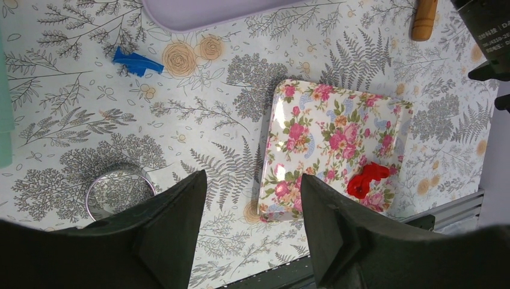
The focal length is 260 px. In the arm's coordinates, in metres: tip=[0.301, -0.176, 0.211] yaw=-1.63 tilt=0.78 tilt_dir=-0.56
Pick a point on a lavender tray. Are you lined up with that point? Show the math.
Lavender tray: pixel (181, 16)
Going straight down, the gripper lands at: (186, 132)
Offset right in the picture ~ 0.000 m
Offset up in the picture ~ 0.133 m
Picture right, in the arm's axes = (cos(yaw), sin(yaw)) = (cos(-1.63), sin(-1.63)) = (-0.059, -0.998)
Picture up, in the arm's axes = (-sin(yaw), cos(yaw)) = (0.998, -0.059)
Move = offset right * picture right + offset up * picture up = 0.000 * (-0.059, -0.998) + 0.133 * (0.998, -0.059) = (0.133, -0.008) m
Target = tip + move = (0.301, -0.176) + (0.133, -0.008) = (0.434, -0.184) m
Length of the move = sqrt(0.133**2 + (-0.008)**2) = 0.133 m
Lined up (within 0.02 m)? 0.133 >= 0.02, so no
